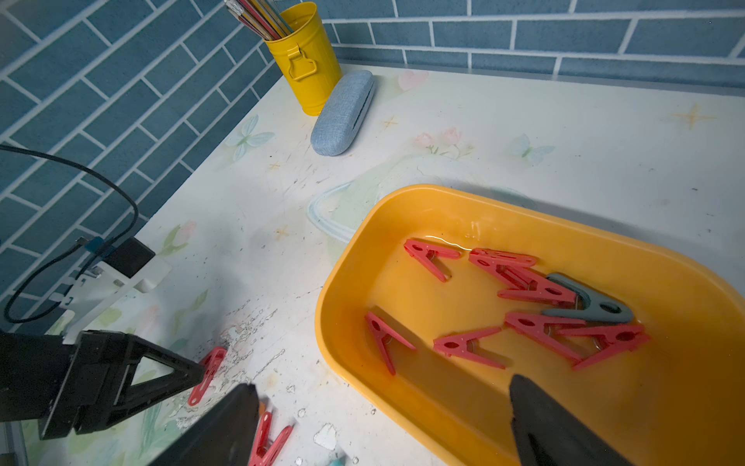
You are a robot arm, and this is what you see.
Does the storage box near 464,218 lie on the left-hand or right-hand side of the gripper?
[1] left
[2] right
[2] right
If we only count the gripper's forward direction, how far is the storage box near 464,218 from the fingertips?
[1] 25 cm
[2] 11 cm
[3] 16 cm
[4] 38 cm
[3] 16 cm
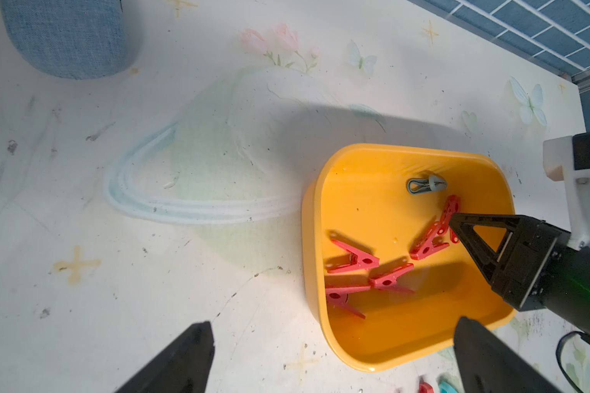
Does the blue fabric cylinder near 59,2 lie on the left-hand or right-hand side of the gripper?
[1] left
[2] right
[1] left
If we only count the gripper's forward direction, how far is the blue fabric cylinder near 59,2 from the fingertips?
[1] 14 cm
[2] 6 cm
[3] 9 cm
[1] 14 cm
